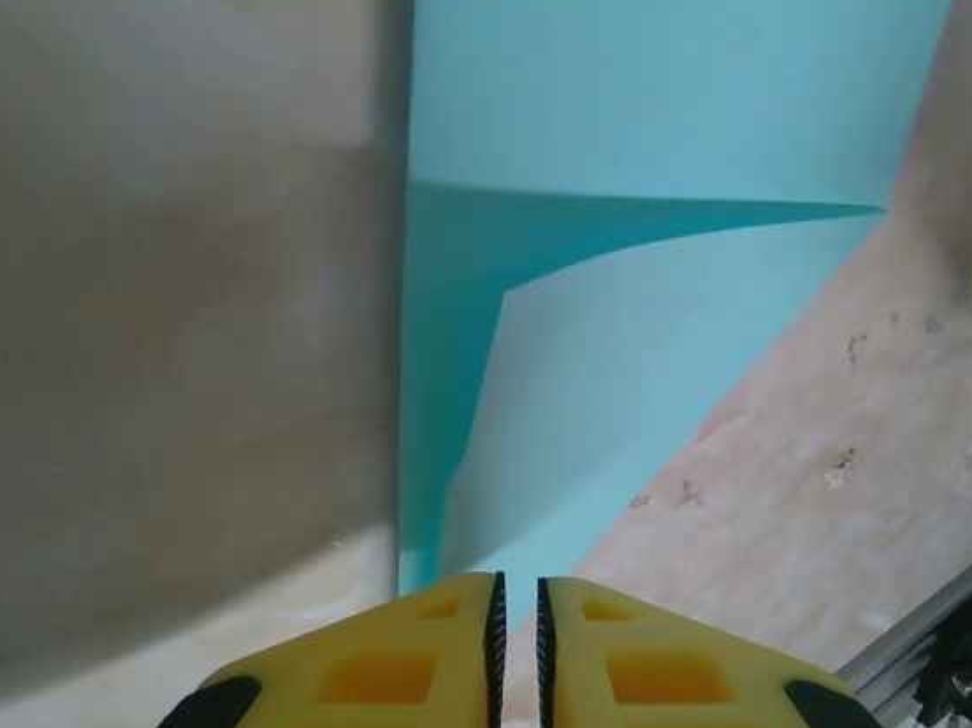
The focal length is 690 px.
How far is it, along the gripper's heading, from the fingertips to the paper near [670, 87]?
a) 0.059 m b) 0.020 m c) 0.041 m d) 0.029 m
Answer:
c) 0.041 m
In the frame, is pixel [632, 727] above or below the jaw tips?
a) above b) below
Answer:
b) below
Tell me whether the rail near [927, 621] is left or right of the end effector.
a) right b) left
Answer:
a) right
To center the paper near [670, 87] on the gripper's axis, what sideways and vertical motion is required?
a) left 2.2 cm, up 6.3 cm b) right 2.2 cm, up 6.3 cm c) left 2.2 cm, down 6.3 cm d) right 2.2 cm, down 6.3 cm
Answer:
b) right 2.2 cm, up 6.3 cm
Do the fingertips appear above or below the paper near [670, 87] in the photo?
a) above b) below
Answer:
b) below
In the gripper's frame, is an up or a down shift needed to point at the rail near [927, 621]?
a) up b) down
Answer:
b) down
